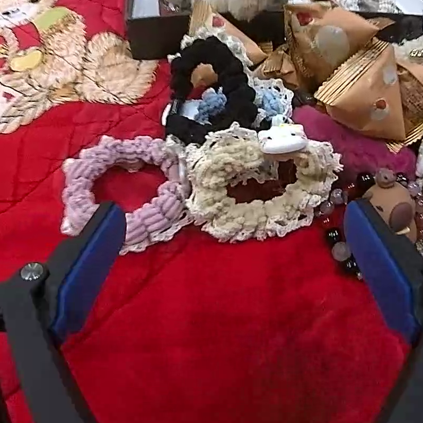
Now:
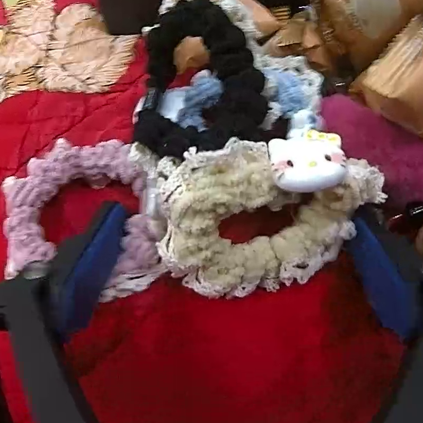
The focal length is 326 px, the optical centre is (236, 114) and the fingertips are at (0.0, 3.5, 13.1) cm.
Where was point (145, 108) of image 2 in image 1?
[171, 113]
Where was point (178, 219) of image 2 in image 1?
[201, 177]
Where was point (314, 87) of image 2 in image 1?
[288, 100]
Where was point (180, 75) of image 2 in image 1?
[194, 90]
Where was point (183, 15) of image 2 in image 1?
[199, 49]
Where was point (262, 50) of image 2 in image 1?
[253, 74]
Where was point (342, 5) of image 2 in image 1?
[308, 42]
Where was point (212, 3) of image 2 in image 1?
[220, 41]
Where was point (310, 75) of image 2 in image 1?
[286, 91]
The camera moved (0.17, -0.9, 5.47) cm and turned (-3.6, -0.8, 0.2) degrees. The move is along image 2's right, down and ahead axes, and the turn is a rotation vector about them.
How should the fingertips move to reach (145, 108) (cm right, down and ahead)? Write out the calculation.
Match in image 1: (171, 113)
Lens distortion: small
Without the rotation = (171, 113) rotated by (3.6, 0.8, -0.2) degrees = (176, 93)
Parallax in x = 176 - 145 = 31 px
Pixels from centre = 176 - 236 = -60 px
Depth = (focal length * move right - pixels from centre * move ahead) / parallax = (326 * 0.17 - (-60) * 5.47) / 31 = (55.42 - (-328.2)) / 31 = 383.62 / 31 = 12.4 cm
Right of the camera = (x - centre x) * depth / focal length = (145 - 236) * 12.4 / 326 = -3.5 cm
Down from the camera = (y - centre y) * depth / focal length = (108 - 114) * 12.4 / 326 = -0.2 cm
From the fingertips = (right, down, depth) - fingertips = (-3.5, -0.2, 12.4) - (0.0, 3.5, 13.1) = (-3.5, -3.7, -0.7) cm
Between the fingers? no
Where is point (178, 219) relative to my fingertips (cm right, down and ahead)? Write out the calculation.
Match in image 1: (201, 177)
Lens distortion: small
Without the rotation = (201, 177) rotated by (3.6, 0.8, -0.2) degrees = (206, 156)
Parallax in y = 156 - 219 = -63 px
Pixels from centre = 156 - 114 = 42 px
Depth = (focal length * move down - pixels from centre * move ahead) / parallax = (326 * (-0.9) - 42 * 5.47) / (-63) = (-293.4 - 229.74) / (-63) = -523.14 / (-63) = 8.3 cm
Right of the camera = (x - centre x) * depth / focal length = (178 - 236) * 8.3 / 326 = -1.5 cm
Down from the camera = (y - centre y) * depth / focal length = (219 - 114) * 8.3 / 326 = 2.7 cm
From the fingertips = (right, down, depth) - fingertips = (-1.5, 2.7, 8.3) - (0.0, 3.5, 13.1) = (-1.5, -0.8, -4.8) cm
Between the fingers? no
